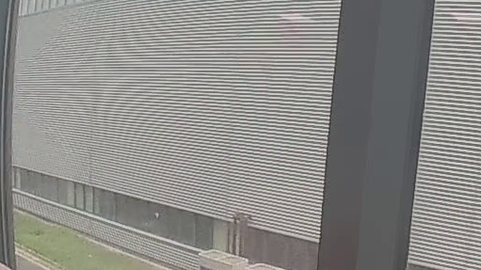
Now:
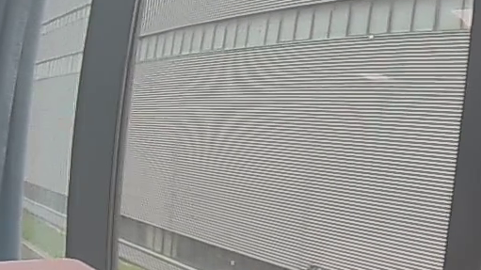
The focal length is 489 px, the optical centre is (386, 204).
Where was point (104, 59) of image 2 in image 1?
out of view
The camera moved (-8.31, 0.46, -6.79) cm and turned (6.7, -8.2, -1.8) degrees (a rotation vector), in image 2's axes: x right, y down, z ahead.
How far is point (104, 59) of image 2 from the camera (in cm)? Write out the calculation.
Same point in image 1: out of view, so can't triangulate
Depth by eye ~ 157.1 cm
